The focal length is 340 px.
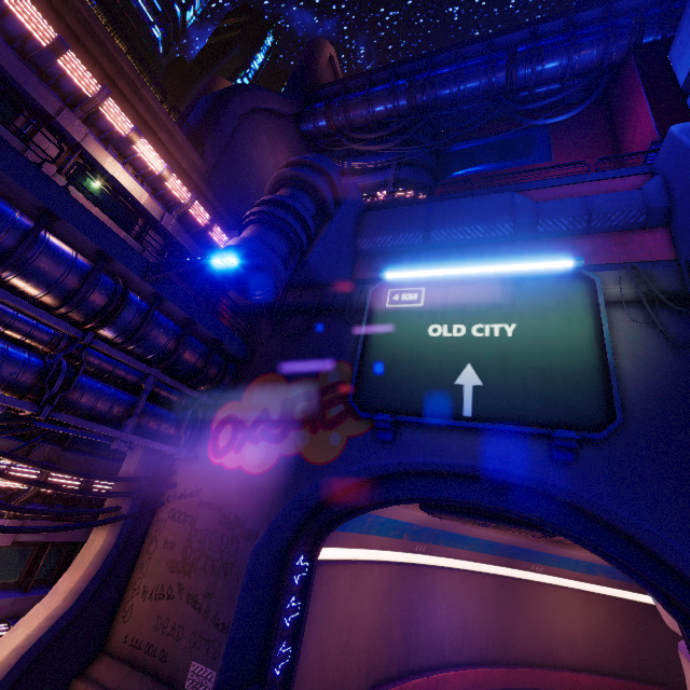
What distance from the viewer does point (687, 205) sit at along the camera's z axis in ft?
41.3

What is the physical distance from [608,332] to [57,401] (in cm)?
1568

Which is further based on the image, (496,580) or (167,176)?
(496,580)

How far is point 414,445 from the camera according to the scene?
11.2 metres

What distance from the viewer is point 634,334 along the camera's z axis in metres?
10.6

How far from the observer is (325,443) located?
1221cm

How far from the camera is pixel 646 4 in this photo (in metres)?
25.0

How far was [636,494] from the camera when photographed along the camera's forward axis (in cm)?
879

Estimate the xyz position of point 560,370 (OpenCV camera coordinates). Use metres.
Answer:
(6.35, 0.75, 10.19)

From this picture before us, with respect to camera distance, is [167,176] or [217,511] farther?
[167,176]

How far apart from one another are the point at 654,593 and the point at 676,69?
29.1 meters

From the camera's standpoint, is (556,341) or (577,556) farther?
(577,556)

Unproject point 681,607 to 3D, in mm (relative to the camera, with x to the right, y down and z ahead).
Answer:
(10269, 8002, 10516)

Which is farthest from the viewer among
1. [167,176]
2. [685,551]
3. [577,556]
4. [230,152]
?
[577,556]

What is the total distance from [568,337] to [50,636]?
57.1 ft

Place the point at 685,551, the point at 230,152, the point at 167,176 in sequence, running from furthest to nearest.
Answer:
1. the point at 230,152
2. the point at 167,176
3. the point at 685,551

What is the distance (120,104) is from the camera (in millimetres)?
16562

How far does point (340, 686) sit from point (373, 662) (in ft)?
11.5

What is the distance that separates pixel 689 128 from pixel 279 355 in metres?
18.3

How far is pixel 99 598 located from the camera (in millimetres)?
11266

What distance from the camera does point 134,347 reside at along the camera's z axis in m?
11.1

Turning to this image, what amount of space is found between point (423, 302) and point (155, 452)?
37.5 ft

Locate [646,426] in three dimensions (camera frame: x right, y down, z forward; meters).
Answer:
(8.20, 2.22, 9.39)
